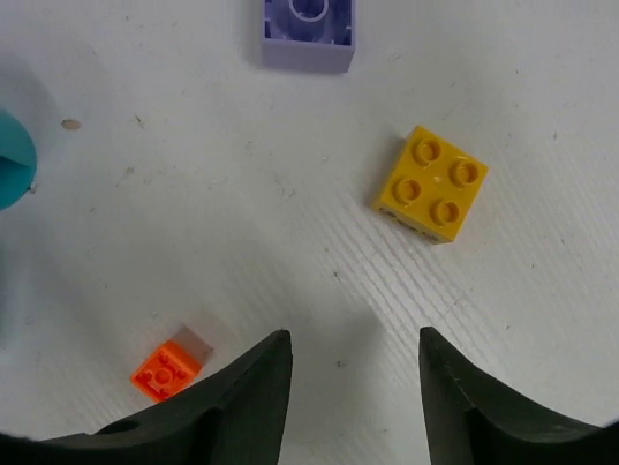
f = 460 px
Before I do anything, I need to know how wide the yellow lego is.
31 millimeters
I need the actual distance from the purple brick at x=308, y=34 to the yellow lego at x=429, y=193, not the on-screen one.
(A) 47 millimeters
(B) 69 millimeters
(B)
